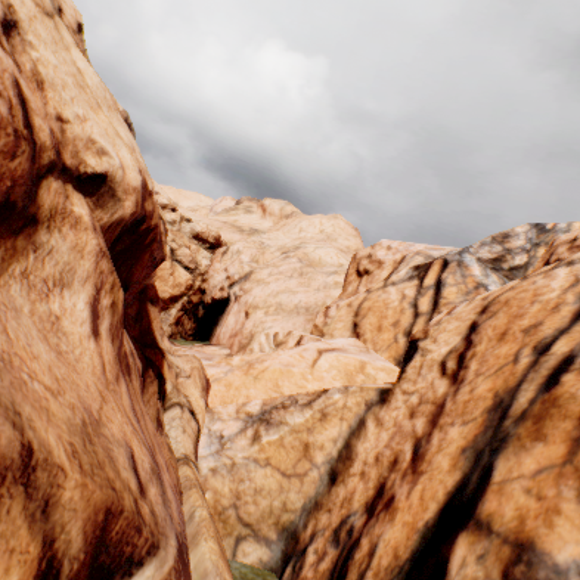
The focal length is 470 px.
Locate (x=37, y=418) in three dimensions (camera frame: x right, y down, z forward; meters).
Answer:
(-1.79, 0.88, 3.50)

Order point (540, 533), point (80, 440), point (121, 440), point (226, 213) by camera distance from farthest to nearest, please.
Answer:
1. point (226, 213)
2. point (540, 533)
3. point (121, 440)
4. point (80, 440)

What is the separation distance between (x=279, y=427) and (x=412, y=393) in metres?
4.37

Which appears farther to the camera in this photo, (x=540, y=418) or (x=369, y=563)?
(x=369, y=563)

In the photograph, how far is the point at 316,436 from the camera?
15.3 m

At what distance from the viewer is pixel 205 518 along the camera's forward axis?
12.3 meters

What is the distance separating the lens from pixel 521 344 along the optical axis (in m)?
10.6

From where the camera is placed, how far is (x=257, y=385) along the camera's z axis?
22.0 m

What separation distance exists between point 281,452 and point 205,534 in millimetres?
3852

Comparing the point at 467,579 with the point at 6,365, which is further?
the point at 467,579

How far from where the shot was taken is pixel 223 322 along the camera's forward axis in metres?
35.7

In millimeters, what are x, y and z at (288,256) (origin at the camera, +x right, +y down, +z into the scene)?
(-112, -2872, 36995)

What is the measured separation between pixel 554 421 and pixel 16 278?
781cm

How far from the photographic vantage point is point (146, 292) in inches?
784

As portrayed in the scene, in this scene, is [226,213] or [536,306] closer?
[536,306]

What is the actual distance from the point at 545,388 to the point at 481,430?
5.21 feet

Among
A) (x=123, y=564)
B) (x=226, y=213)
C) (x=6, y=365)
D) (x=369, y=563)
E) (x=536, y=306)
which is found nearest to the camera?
(x=6, y=365)

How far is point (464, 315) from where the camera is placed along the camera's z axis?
48.7 feet

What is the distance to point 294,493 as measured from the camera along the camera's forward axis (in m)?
14.7

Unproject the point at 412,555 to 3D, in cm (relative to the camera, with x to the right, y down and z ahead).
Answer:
(211, 450, 878)

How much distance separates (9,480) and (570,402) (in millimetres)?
7785

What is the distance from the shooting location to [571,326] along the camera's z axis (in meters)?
9.66

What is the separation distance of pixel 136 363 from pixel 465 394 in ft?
24.8
